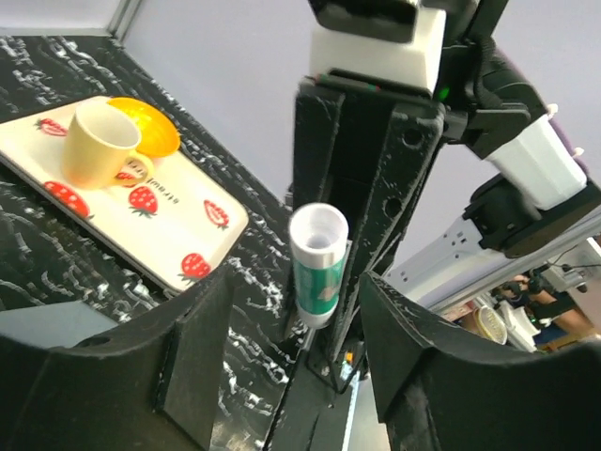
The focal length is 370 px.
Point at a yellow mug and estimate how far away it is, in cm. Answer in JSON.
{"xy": [92, 166], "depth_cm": 48.1}
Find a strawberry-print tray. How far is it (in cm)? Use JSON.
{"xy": [174, 225], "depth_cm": 59.0}
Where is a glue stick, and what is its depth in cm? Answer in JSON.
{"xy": [317, 225], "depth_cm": 12.7}
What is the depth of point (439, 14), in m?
0.14
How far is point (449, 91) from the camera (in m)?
0.25
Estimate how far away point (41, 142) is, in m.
0.51
